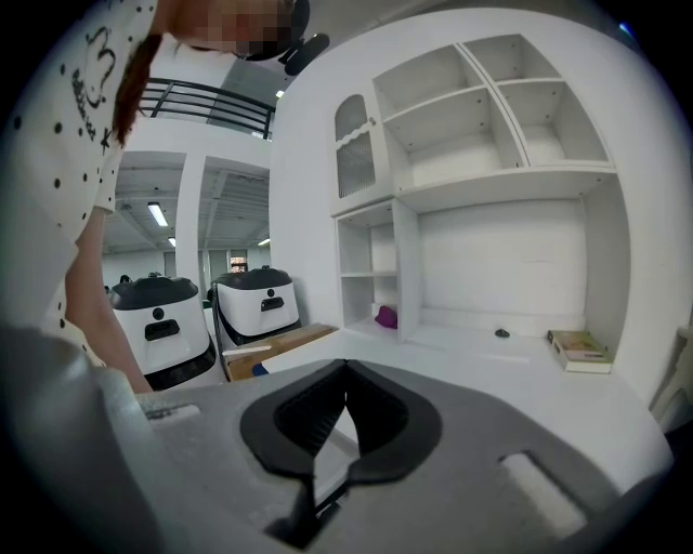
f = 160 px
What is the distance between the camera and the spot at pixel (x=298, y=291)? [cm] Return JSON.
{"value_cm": 140.5}
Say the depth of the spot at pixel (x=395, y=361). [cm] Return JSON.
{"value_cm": 43.4}
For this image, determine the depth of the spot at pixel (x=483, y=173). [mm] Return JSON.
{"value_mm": 313}
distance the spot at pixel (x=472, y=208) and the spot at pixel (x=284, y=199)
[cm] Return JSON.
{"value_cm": 155.0}
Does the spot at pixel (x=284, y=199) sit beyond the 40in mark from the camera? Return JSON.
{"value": true}
